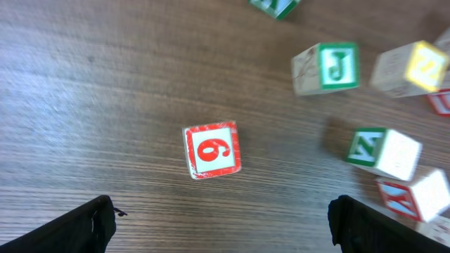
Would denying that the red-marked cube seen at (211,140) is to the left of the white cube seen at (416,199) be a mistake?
yes
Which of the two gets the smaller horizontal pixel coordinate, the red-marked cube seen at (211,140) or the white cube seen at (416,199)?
the red-marked cube
